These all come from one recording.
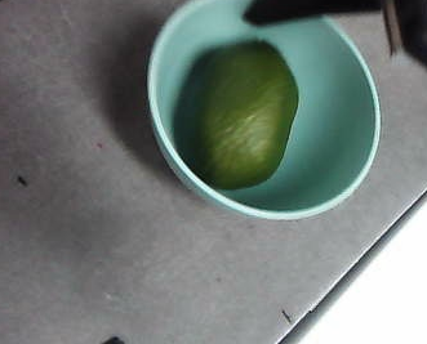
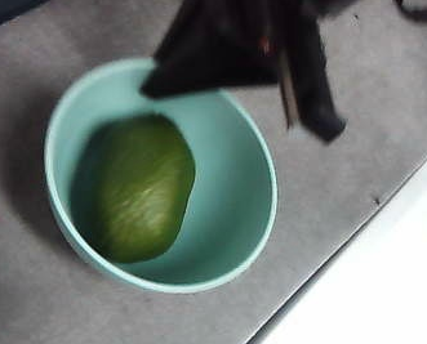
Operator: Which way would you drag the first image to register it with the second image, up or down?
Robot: down
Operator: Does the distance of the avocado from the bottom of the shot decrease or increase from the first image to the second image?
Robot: decrease
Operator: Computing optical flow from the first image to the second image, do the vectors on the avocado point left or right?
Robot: left
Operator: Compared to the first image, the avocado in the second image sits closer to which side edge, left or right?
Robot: left
